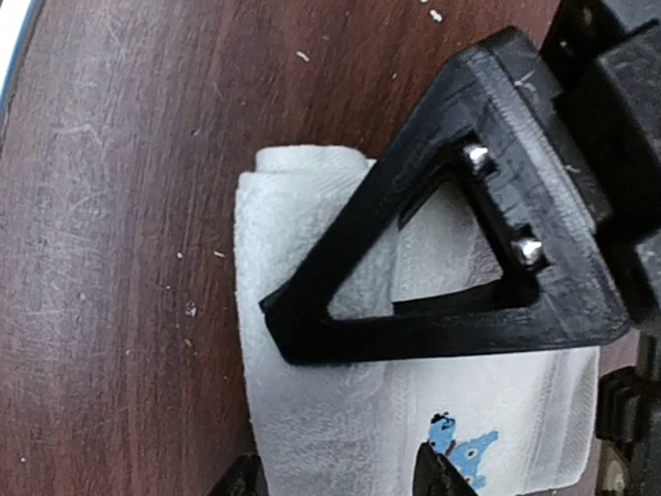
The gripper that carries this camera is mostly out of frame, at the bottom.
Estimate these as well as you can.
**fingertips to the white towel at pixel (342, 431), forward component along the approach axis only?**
2.0 centimeters.

